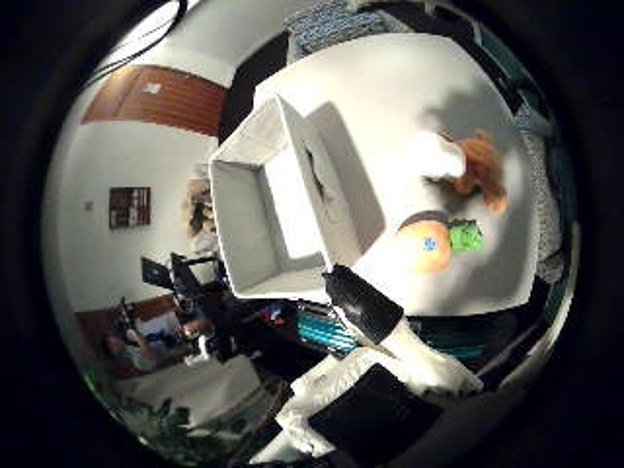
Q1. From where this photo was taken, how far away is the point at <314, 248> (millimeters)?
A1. 343 mm

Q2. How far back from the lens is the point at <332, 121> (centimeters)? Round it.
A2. 31 cm

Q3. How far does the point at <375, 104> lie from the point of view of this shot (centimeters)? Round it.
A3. 25 cm

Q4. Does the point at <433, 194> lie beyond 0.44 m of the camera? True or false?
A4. false

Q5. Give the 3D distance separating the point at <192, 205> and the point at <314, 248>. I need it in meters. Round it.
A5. 0.86 m

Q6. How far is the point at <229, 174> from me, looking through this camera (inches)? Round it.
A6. 13 in

